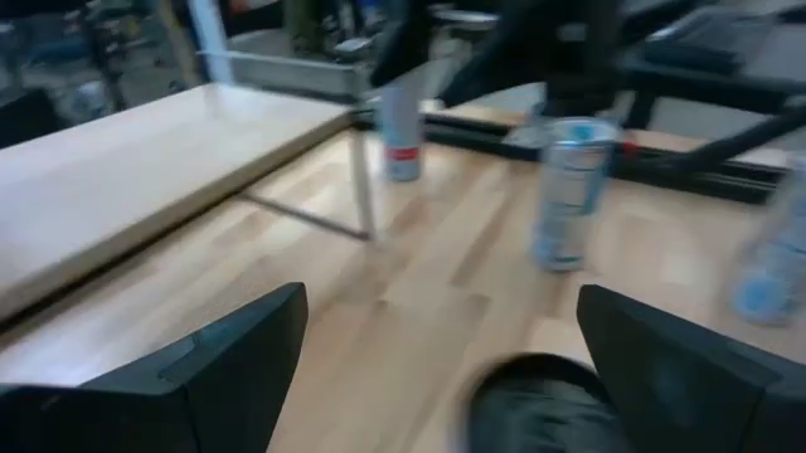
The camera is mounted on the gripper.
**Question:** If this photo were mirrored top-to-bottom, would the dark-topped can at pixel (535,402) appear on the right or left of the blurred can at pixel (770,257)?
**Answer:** left

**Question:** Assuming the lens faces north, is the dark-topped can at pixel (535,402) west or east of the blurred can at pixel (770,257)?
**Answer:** west

